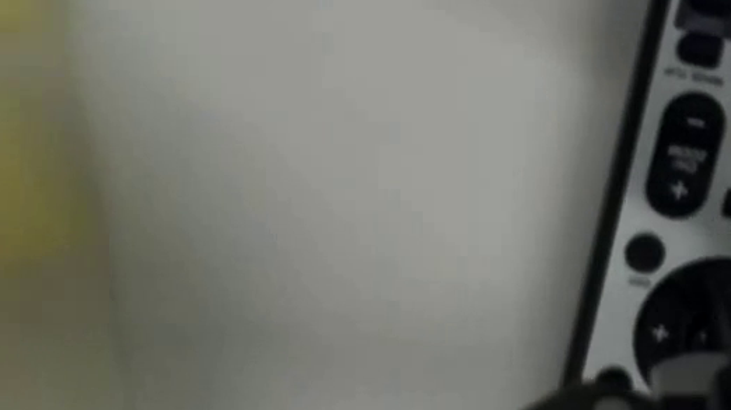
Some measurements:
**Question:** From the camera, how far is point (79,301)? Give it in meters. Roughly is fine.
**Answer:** approximately 0.21 m

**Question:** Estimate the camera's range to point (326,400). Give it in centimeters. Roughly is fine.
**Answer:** approximately 21 cm

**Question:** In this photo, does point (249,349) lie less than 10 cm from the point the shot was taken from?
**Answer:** no

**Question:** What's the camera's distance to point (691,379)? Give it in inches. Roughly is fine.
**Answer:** approximately 5 in

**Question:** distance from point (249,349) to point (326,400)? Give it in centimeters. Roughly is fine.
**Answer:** approximately 2 cm

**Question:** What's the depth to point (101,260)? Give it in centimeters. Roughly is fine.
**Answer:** approximately 21 cm

